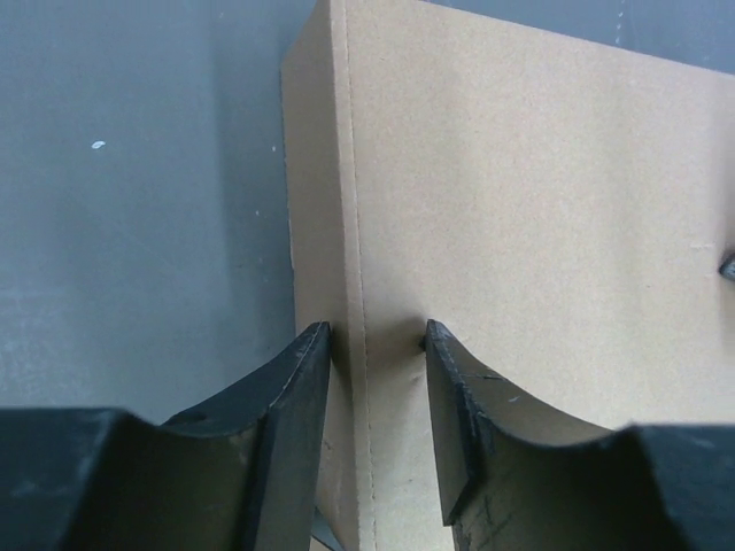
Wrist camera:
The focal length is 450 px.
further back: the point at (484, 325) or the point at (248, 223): The point at (248, 223).
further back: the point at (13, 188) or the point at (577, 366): The point at (577, 366).
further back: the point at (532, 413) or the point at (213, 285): The point at (213, 285).
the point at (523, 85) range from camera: 6 inches.
